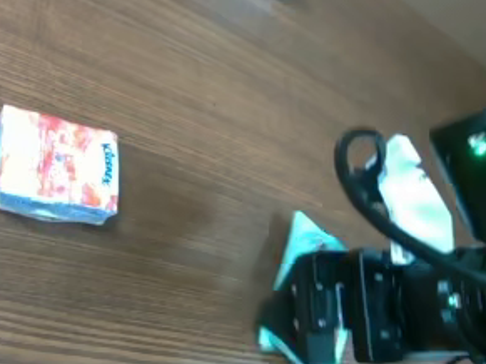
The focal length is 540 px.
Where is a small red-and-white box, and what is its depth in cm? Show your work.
Position in the image: (52, 167)
Edge pixels: (44, 220), (64, 120)
Size in pixels = √((64 - 44)² + (220 - 120)²) = 102 px
Real size ≈ 5.9 cm
Distance from the camera = focal length · real size / size in pixels = 540 · 5.9 / 102 = 31.2 cm
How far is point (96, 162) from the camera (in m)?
0.322
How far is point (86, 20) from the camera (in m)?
0.391
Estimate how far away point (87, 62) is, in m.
0.380
